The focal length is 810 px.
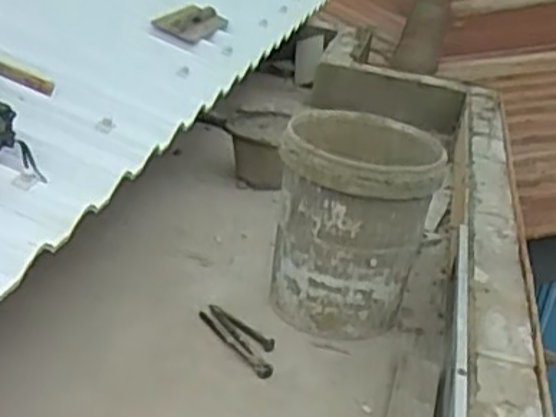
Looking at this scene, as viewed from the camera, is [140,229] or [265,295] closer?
[265,295]

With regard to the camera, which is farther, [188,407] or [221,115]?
[221,115]

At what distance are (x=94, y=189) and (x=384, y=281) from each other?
535 millimetres

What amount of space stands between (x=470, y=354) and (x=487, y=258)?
14.33 inches

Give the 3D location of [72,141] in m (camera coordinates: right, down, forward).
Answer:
(-0.378, -0.123, 1.543)

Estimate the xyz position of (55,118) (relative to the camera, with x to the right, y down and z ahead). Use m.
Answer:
(-0.420, -0.170, 1.582)

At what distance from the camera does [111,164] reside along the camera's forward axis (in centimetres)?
151.7

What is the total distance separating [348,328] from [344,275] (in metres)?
0.10

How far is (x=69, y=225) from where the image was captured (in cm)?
133.0

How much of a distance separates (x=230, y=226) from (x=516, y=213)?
62.8cm

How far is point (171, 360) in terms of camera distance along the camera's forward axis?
145.2 centimetres

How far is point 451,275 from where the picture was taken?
170.7 cm

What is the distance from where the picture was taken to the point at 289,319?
1.53 meters

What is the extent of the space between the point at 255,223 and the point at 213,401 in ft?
1.78

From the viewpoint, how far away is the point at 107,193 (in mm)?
1422

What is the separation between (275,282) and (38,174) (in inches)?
18.58

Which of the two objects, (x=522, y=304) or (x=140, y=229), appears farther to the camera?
(x=140, y=229)

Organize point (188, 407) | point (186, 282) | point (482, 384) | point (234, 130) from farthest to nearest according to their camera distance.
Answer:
point (234, 130), point (186, 282), point (188, 407), point (482, 384)

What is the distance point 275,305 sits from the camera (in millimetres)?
1558

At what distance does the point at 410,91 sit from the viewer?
2476 millimetres

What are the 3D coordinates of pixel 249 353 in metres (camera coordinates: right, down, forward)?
(-0.050, 0.255, 1.442)

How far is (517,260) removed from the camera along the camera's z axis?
1554 millimetres

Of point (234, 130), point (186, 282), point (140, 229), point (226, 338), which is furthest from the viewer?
point (234, 130)
